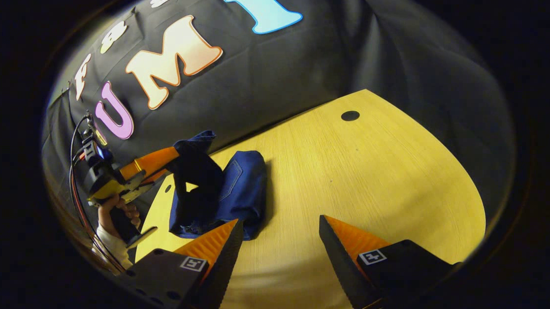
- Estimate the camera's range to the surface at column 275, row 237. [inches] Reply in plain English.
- 9.7 inches.
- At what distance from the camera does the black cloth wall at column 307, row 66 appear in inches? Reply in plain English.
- Roughly 17.1 inches.
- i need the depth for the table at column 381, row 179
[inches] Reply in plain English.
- About 9.0 inches from the camera.
